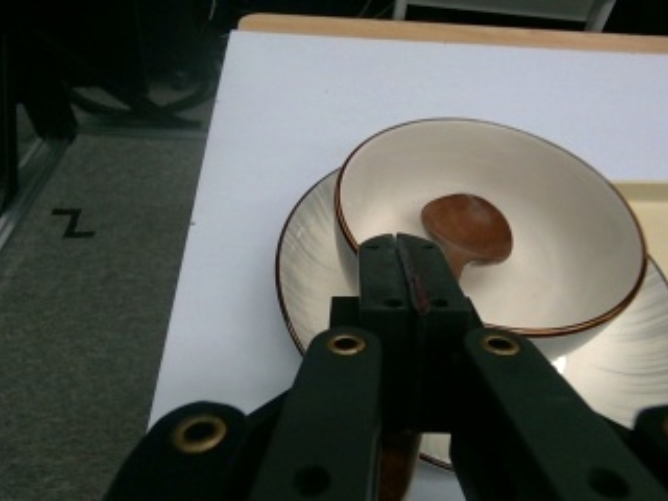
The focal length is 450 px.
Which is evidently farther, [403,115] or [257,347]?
[403,115]

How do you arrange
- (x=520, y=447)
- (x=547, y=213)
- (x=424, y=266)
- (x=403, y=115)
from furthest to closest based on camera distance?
(x=403, y=115), (x=547, y=213), (x=424, y=266), (x=520, y=447)

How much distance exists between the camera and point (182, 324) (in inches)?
8.27

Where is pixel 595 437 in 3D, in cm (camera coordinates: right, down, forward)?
(3.0, 2.2, 5.1)

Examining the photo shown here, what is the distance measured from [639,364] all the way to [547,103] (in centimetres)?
22.0

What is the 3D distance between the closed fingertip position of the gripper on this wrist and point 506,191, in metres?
0.11

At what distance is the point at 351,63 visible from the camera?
1.186ft

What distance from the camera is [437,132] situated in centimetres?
19.9

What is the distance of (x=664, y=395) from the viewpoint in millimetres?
178

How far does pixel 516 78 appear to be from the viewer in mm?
358

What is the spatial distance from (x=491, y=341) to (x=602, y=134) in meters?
0.31

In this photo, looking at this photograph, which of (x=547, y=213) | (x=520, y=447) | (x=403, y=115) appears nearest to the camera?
(x=520, y=447)

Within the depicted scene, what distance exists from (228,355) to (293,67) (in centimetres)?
24.3

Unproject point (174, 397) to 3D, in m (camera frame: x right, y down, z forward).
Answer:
(-0.066, 0.061, 0.189)

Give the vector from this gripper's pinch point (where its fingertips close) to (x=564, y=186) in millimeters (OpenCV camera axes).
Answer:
(83, -34, 73)

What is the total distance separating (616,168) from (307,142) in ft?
0.67

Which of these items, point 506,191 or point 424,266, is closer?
point 424,266

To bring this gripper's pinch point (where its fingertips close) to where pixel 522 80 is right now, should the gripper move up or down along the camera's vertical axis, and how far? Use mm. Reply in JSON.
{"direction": "up", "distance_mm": 143}

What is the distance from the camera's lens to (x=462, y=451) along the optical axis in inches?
2.81

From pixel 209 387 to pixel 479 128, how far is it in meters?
0.16

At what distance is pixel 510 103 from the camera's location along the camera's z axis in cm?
33.4

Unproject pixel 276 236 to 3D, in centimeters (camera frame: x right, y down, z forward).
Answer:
(-3.1, -0.7, 24.6)

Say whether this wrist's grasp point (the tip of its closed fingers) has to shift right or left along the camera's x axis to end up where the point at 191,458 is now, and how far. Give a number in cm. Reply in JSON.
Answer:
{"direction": "left", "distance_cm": 3.0}

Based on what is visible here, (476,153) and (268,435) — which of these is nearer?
(268,435)

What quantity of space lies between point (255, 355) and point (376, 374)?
0.479 feet

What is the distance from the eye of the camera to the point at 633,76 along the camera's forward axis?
14.54 inches

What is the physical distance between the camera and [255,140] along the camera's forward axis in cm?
29.7
